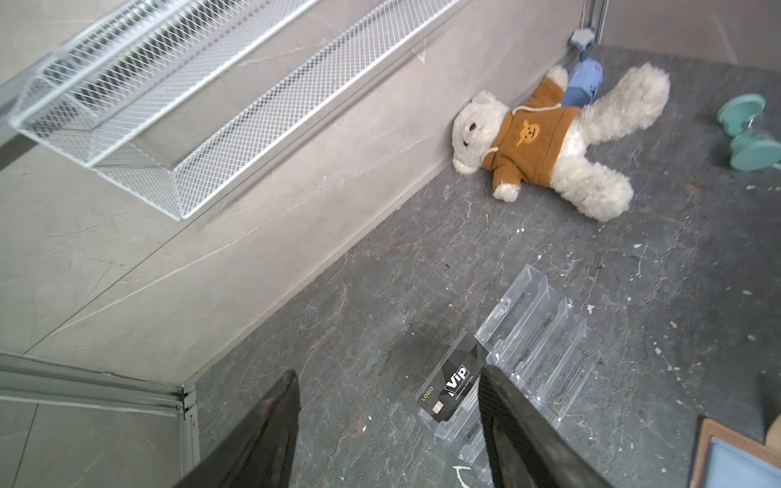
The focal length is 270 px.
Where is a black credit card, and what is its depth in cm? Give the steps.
Position in the image: (446, 388)
Opposite edges: (428, 413), (478, 343)
Size in pixels = √((478 - 428)² + (413 - 343)²) = 86 px
Real size ≈ 8.6 cm
Depth = focal length · real size / size in pixels = 270 · 8.6 / 86 = 27.0 cm
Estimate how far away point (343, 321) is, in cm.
48.4
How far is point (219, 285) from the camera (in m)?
0.490
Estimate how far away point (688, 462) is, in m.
0.267
